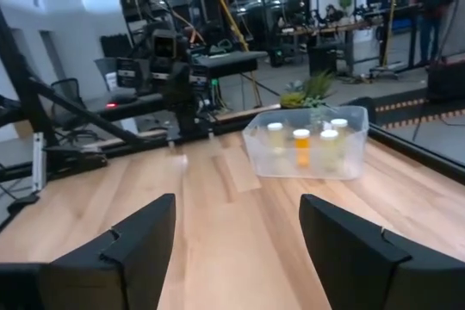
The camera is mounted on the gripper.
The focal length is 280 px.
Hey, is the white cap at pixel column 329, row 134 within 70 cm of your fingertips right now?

Yes.

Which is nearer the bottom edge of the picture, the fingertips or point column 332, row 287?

Point column 332, row 287.

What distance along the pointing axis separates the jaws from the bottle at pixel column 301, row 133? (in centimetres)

Around 37.1 cm.

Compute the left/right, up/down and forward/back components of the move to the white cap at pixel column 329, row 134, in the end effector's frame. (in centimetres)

17.2 cm right, 7.0 cm down and 33.6 cm forward.

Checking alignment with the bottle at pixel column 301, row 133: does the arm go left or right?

Right.

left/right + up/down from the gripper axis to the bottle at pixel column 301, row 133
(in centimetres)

13.9 cm right and 7.8 cm down.

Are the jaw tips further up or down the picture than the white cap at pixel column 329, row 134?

Down.

